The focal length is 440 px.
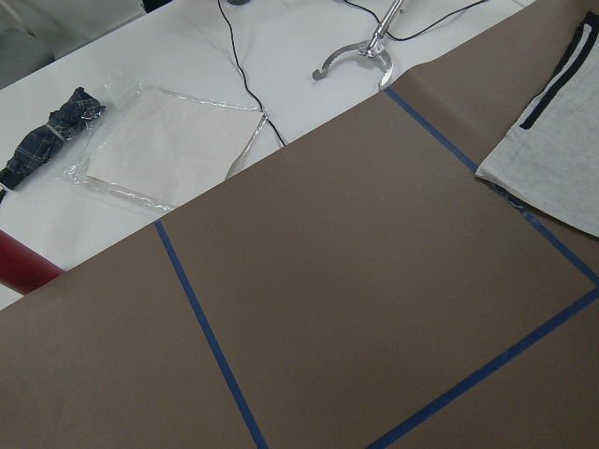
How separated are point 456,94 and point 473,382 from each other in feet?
1.34

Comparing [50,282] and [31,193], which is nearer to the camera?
[50,282]

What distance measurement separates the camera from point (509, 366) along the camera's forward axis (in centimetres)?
45.1

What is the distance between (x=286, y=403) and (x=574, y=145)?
0.48 metres

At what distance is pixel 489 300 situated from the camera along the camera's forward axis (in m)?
0.49

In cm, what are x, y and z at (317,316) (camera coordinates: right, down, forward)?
(2.1, 10.6, 51.5)

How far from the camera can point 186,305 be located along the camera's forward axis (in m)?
0.55

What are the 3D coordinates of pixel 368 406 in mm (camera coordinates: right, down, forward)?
(72, 188, 457)

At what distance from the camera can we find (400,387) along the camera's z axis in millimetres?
460

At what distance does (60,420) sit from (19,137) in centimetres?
67.6

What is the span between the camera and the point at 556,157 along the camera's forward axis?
56.0 centimetres

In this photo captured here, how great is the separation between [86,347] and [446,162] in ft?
1.73

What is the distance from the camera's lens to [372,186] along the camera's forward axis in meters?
0.59

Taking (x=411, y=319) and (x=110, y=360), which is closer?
(x=411, y=319)

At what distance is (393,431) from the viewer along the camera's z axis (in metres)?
0.44

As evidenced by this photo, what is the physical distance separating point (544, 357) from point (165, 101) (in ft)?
2.65

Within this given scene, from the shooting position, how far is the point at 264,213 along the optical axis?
602 millimetres

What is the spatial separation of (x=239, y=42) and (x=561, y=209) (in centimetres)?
74.0

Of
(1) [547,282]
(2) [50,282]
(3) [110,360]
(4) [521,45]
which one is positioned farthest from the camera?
(4) [521,45]

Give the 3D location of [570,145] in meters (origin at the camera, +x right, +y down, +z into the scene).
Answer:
(0.353, -0.107, 0.566)

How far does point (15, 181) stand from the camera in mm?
847

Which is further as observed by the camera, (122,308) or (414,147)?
(414,147)

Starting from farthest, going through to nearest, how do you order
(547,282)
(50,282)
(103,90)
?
(103,90) > (50,282) > (547,282)
